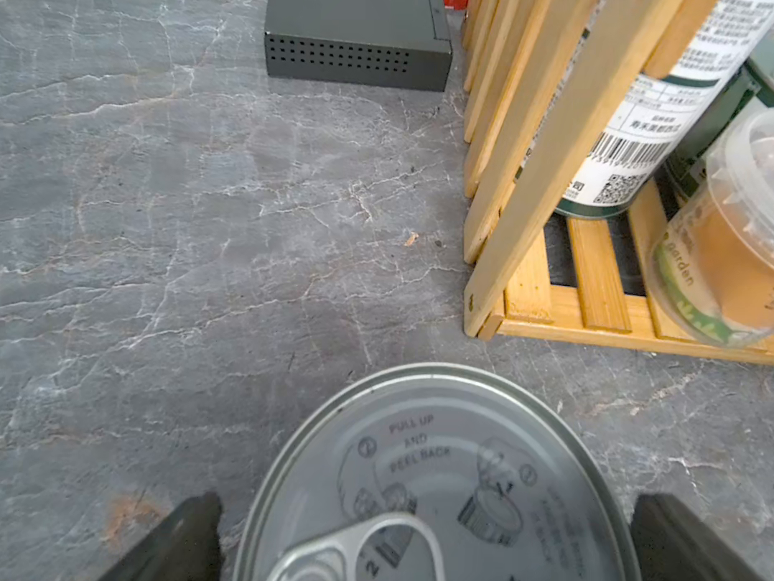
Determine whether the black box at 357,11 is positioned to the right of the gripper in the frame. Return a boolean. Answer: false
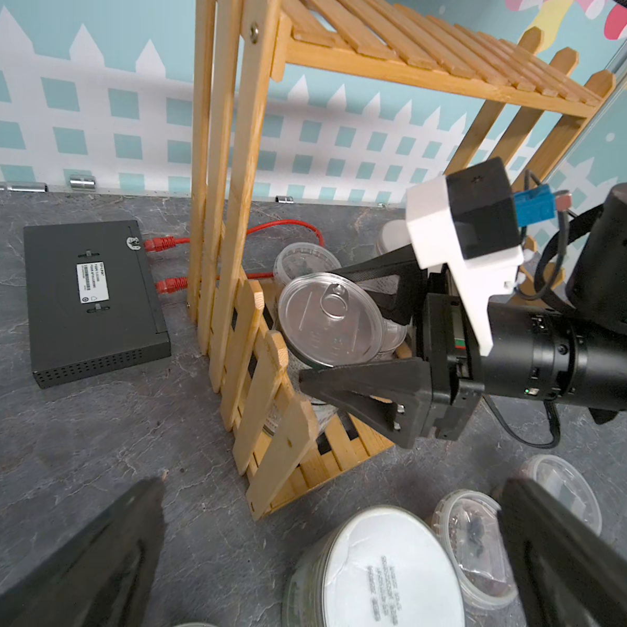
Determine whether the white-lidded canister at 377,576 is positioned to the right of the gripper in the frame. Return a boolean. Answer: true
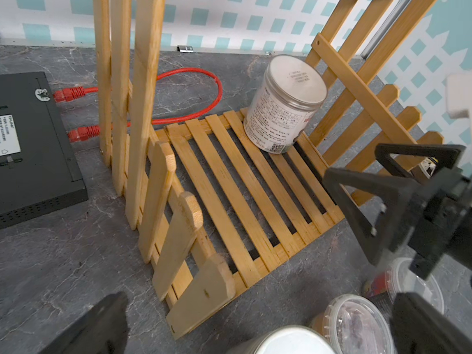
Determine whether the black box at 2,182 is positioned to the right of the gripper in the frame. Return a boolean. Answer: false
